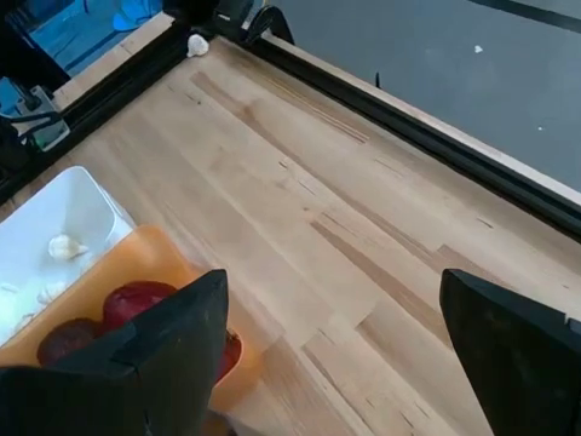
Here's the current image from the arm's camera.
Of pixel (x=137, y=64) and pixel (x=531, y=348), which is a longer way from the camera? pixel (x=137, y=64)
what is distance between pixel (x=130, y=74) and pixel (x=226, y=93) about 0.202 metres
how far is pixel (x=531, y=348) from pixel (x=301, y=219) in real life about 0.354 metres
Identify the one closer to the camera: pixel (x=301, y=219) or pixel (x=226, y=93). pixel (x=301, y=219)
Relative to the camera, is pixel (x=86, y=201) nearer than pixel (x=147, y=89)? yes
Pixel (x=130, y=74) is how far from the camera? about 0.660 metres
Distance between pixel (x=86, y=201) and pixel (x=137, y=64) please about 0.300 metres
